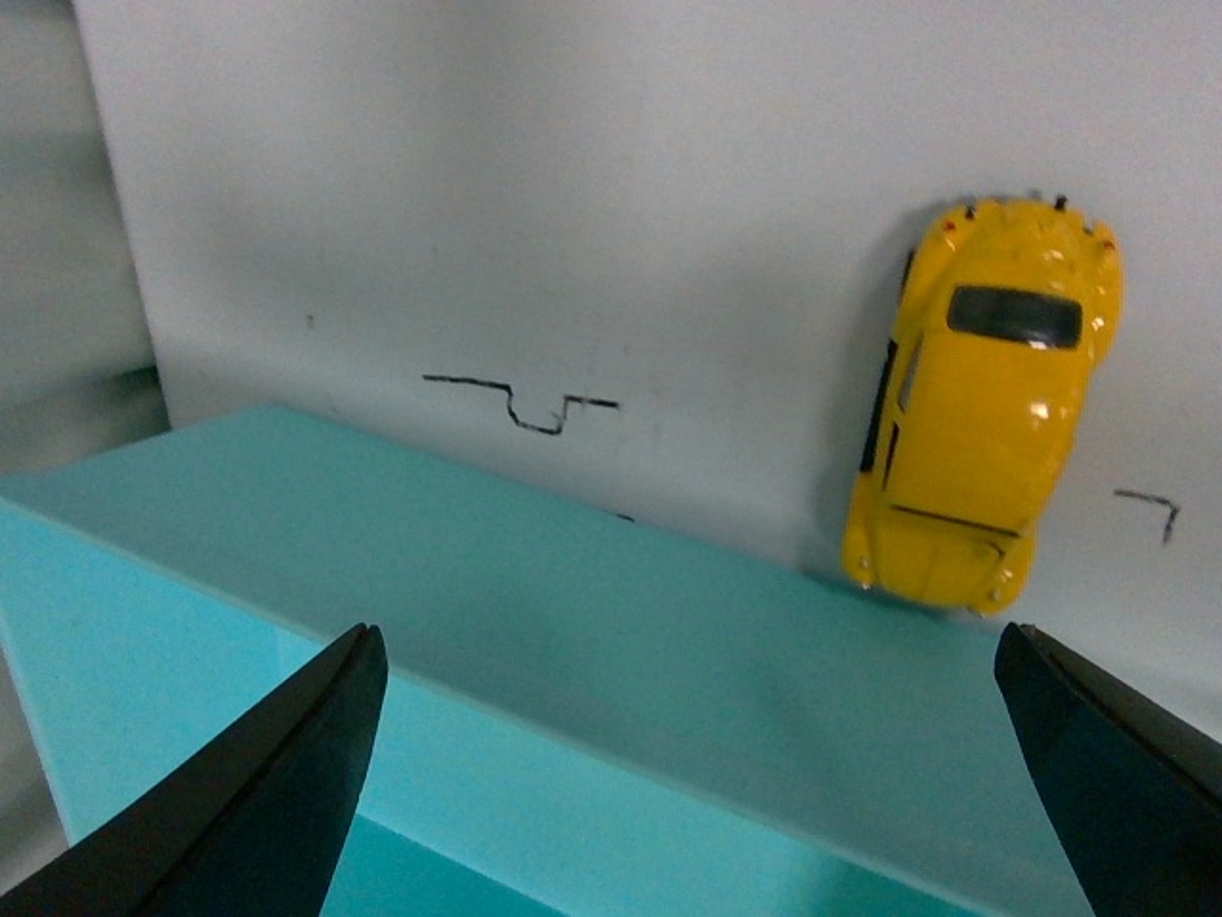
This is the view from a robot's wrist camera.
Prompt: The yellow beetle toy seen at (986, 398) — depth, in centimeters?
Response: Roughly 16.8 cm.

